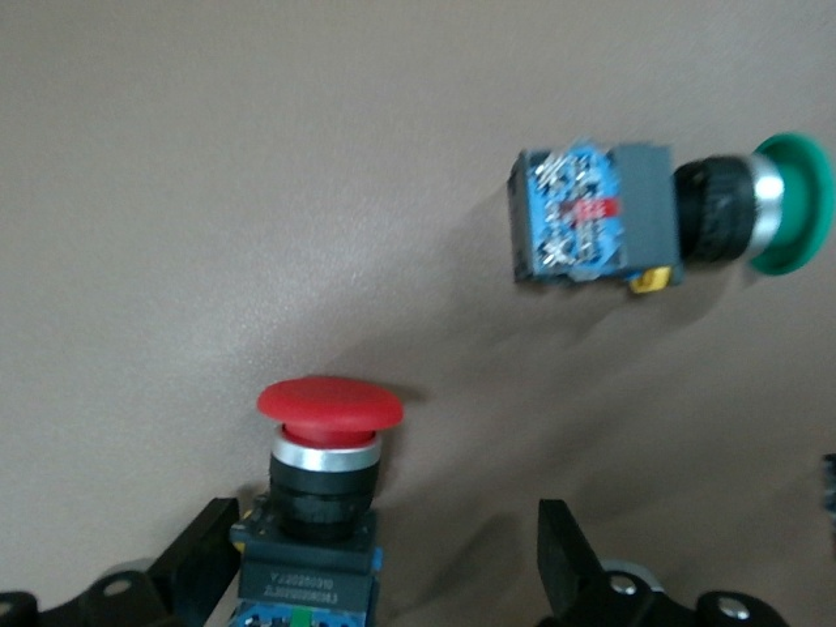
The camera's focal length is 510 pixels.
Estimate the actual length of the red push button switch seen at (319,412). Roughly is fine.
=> 4 centimetres
